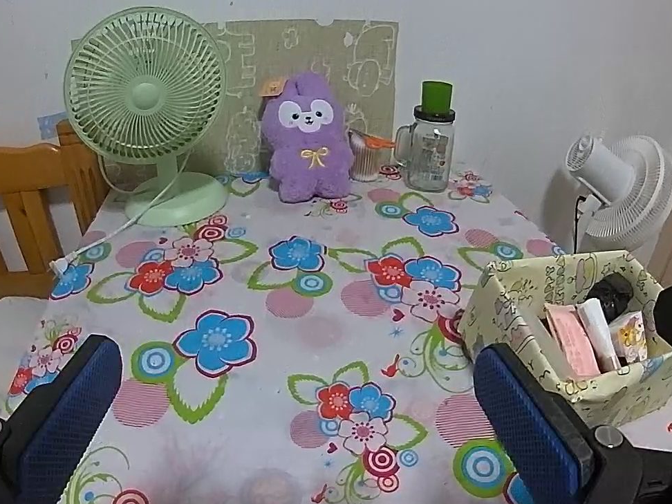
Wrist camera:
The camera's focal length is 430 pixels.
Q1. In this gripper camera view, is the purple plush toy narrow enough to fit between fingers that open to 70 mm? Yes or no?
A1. No

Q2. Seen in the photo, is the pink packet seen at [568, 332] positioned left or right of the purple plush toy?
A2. Right

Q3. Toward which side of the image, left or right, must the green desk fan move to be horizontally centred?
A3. Right

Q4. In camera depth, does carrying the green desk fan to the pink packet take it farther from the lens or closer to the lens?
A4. Closer

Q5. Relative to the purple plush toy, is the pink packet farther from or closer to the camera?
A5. Closer

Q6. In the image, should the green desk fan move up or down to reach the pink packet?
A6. Down

